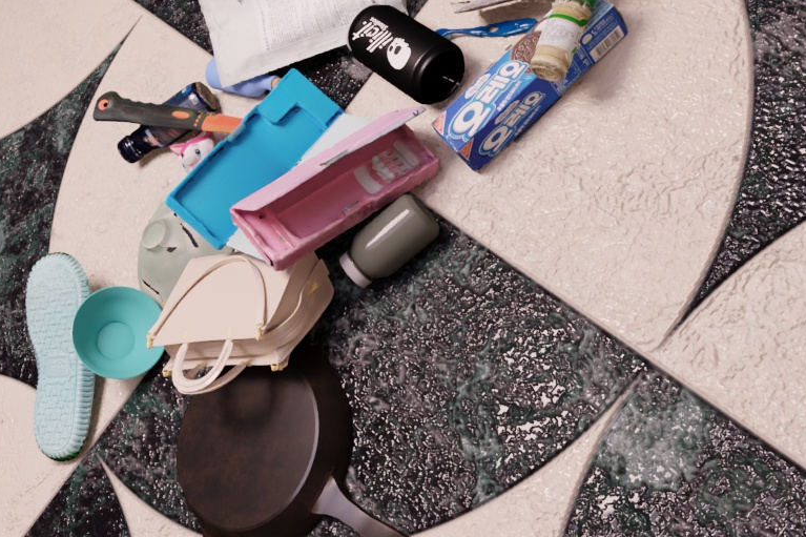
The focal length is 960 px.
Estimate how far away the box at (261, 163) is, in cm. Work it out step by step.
Opposite edges: (328, 96), (196, 231)
True span ≈ 22.6 cm
Span in pixels = sqrt((328 - 196)^2 + (231 - 96)^2) = 189 px
Distance from the camera = focal length * true span / span in pixels = 960 * 22.6 / 189 = 114.8 cm
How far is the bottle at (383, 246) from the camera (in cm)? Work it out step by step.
Opposite edges: (347, 276), (427, 208)
True span ≈ 11.6 cm
Span in pixels = sqrt((427 - 347)^2 + (276 - 208)^2) = 105 px
Distance from the camera = focal length * true span / span in pixels = 960 * 11.6 / 105 = 106.1 cm
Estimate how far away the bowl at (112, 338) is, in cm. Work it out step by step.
Opposite edges: (117, 286), (117, 379)
True span ≈ 12.1 cm
Span in pixels = 379 - 286 = 93 px
Distance from the camera = focal length * true span / span in pixels = 960 * 12.1 / 93 = 124.9 cm
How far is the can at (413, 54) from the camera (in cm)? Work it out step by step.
Opposite edges: (355, 17), (458, 88)
True span ≈ 15.0 cm
Span in pixels = sqrt((458 - 355)^2 + (88 - 17)^2) = 125 px
Distance from the camera = focal length * true span / span in pixels = 960 * 15.0 / 125 = 115.2 cm
